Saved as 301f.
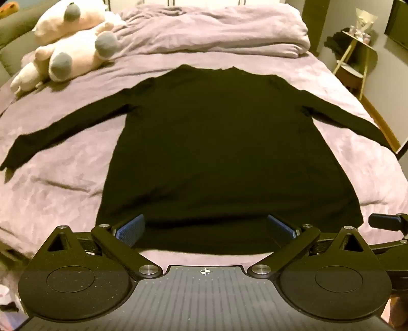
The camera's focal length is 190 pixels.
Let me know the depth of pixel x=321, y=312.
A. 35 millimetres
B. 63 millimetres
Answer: A
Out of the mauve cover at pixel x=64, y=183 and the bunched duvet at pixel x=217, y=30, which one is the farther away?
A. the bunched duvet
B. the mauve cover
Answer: A
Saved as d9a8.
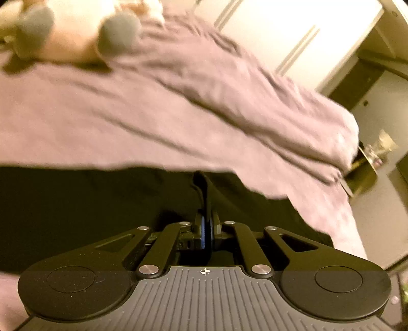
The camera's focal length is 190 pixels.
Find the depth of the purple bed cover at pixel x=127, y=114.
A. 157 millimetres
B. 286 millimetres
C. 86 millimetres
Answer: B
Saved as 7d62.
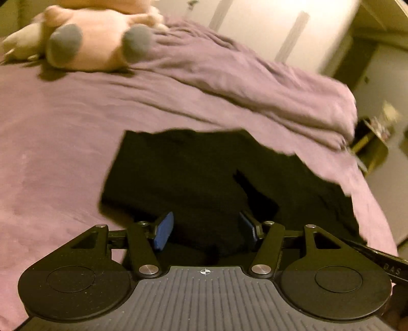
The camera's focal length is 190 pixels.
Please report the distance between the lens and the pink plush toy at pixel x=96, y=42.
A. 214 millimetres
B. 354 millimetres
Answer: B
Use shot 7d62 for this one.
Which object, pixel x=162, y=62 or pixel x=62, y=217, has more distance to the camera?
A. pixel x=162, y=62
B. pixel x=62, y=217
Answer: A
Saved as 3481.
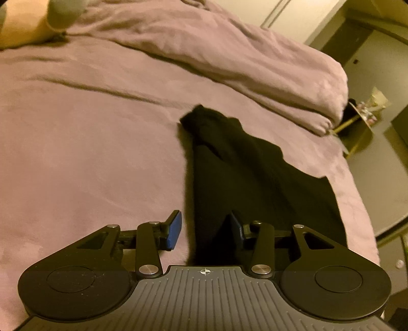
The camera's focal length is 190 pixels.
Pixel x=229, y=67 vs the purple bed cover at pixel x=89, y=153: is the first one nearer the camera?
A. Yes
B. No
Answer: B
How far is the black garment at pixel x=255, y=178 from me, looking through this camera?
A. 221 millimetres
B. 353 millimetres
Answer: A
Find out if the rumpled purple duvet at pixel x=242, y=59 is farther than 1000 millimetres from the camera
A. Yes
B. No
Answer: B
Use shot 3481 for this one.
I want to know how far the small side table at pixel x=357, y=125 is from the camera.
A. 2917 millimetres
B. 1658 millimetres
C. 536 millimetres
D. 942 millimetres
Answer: B
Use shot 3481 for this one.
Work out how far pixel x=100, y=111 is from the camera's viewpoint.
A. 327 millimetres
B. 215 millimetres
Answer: B
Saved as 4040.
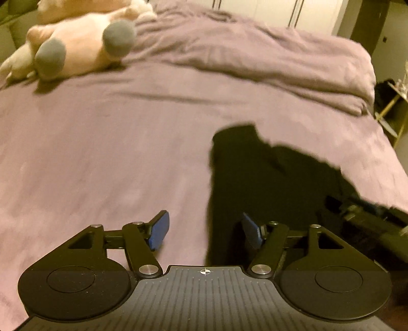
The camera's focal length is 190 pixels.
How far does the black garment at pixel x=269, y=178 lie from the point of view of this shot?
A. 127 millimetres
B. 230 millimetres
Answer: B
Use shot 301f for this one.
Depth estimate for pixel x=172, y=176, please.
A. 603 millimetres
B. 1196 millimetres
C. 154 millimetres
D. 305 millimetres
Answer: D
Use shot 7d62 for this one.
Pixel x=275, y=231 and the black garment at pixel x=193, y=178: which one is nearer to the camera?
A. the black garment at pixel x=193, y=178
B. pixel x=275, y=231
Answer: B
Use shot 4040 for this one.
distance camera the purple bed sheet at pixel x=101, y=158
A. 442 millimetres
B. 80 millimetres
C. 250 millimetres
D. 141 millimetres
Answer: C
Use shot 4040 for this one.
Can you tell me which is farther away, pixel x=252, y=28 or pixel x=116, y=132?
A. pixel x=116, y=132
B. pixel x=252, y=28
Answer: B
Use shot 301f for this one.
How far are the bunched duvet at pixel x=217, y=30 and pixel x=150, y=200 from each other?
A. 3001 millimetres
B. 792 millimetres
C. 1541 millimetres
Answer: B
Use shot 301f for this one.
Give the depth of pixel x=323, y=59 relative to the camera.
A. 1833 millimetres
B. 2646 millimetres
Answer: A
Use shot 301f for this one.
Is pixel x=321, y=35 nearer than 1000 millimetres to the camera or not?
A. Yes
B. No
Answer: B
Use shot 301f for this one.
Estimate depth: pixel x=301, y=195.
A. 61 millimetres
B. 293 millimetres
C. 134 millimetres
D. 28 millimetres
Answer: B
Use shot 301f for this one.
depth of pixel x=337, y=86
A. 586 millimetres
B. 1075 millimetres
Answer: A
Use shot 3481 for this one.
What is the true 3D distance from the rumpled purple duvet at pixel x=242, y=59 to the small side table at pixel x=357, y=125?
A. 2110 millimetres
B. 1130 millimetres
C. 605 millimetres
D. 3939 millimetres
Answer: A
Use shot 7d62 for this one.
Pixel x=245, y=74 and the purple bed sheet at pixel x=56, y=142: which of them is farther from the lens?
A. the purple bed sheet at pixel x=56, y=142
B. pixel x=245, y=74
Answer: B
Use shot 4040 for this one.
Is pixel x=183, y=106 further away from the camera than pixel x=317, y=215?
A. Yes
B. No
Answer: A
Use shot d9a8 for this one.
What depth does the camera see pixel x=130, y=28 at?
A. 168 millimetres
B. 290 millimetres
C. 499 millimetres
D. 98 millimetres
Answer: B
